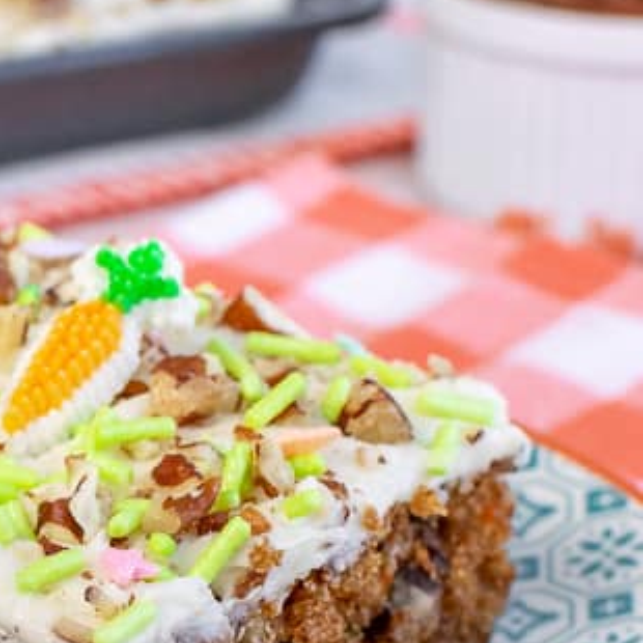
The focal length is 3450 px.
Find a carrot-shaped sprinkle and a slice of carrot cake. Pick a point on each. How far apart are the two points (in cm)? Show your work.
Carrot-shaped sprinkle: pixel (86, 351), depth ≈ 32.1 cm
Slice of carrot cake: pixel (17, 548), depth ≈ 29.7 cm
Offset across the image ≈ 1.8 cm
Depth offset = 32.1 − 29.7 = 2.4 cm
Total distance = √(offset across the image² + depth offset²) = √(1.8² + 2.4²) = 3.0 cm
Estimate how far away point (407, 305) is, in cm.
42.4
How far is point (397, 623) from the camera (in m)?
0.321
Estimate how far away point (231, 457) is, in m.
0.308
